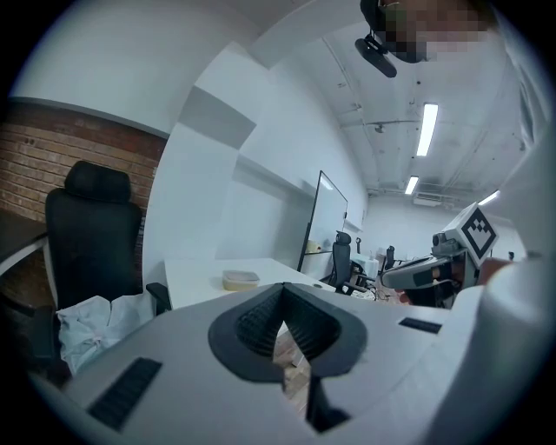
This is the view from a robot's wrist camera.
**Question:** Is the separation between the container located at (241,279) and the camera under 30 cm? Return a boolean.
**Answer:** False

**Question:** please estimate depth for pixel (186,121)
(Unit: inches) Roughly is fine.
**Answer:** 19 in.

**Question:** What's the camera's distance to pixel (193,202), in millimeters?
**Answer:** 624 mm.

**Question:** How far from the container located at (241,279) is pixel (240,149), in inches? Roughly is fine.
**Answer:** 31 in.

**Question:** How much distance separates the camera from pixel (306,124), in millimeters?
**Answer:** 1272 mm.

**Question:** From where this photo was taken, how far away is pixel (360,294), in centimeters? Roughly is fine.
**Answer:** 121 cm.

